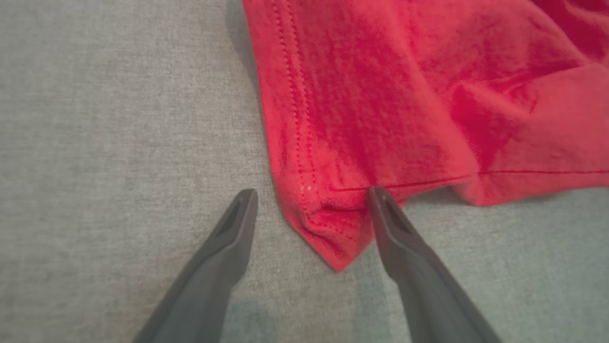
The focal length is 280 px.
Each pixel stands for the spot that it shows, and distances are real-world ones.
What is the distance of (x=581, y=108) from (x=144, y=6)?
20.1cm

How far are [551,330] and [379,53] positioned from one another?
0.483 feet

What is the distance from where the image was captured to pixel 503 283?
0.120 meters

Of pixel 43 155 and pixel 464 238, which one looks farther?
pixel 464 238

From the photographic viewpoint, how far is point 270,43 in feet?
0.359

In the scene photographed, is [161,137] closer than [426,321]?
No

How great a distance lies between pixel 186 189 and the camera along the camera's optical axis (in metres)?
0.098

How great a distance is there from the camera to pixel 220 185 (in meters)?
0.102

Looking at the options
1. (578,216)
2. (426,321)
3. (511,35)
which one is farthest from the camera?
(578,216)

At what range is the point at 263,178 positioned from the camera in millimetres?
108

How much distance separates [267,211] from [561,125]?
0.414ft

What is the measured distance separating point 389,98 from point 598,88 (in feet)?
0.337

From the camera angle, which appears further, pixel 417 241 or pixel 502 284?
pixel 502 284

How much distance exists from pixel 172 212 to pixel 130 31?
3.33 inches

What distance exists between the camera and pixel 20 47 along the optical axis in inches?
4.15

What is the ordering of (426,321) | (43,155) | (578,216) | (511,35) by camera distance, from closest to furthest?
(426,321), (43,155), (511,35), (578,216)

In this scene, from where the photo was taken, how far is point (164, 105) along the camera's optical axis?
0.110 meters

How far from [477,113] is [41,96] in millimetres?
169

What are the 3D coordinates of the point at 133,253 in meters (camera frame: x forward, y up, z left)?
(0.087, -0.025, 0.052)

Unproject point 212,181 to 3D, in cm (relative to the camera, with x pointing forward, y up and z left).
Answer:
(10.2, -0.4, 3.3)

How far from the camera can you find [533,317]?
0.386ft

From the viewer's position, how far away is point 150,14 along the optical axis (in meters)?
0.130

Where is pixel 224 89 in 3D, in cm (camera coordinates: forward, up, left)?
(12.0, 3.4, 3.4)
